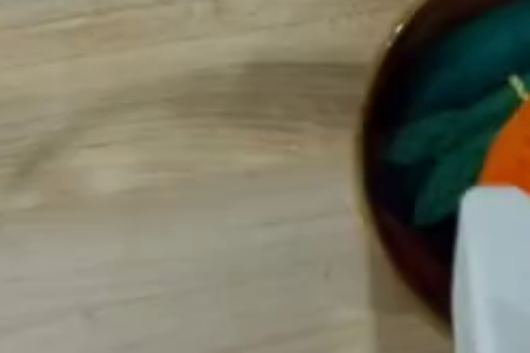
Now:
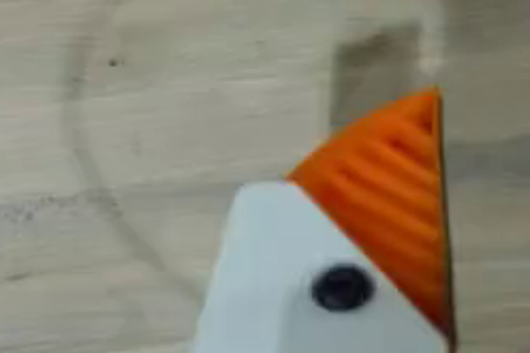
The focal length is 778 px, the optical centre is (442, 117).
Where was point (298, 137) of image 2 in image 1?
out of view
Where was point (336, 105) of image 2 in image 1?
out of view
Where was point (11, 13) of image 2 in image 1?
out of view
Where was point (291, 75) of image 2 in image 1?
out of view
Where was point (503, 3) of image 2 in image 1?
out of view
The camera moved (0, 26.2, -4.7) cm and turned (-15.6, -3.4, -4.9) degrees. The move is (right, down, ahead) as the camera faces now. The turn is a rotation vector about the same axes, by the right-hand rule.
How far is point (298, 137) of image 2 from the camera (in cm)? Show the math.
Match in image 1: out of view, so can't triangulate
Depth by eye ≈ 40.7 cm
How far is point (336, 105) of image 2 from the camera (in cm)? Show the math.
Match in image 1: out of view, so can't triangulate
Depth by eye ≈ 40.7 cm
